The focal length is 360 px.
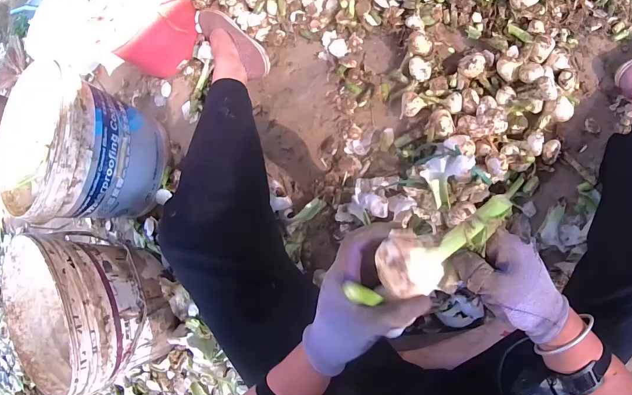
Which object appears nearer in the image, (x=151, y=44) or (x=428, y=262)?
(x=428, y=262)

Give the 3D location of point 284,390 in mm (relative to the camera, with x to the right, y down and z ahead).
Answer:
(-42, 197, 334)

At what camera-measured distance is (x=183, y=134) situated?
2.829 feet

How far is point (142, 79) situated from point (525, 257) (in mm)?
1007

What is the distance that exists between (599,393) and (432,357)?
0.304 metres

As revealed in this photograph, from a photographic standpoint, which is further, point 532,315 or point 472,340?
point 472,340

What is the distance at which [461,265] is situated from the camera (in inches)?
12.04

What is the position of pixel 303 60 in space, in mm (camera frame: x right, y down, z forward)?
(-36, -302, 772)

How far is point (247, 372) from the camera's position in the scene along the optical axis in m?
0.502

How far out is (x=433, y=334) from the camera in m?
0.648

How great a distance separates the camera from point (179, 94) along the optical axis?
0.870 m

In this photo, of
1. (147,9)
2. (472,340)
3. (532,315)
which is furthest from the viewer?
(147,9)

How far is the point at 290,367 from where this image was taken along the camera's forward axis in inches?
13.31

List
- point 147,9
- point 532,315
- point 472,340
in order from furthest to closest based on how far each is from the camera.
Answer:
point 147,9
point 472,340
point 532,315

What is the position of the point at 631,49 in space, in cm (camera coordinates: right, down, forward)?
(74.1, -35.2, 57.0)

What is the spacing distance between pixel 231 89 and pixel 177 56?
0.248 m

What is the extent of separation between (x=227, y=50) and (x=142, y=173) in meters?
0.331

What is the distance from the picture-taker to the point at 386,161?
2.211ft

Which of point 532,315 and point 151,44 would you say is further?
point 151,44

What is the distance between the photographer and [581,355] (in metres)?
0.253

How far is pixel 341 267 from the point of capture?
1.073 feet

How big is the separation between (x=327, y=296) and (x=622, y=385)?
325 millimetres

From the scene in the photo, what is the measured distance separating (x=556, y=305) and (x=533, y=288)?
3.3 cm
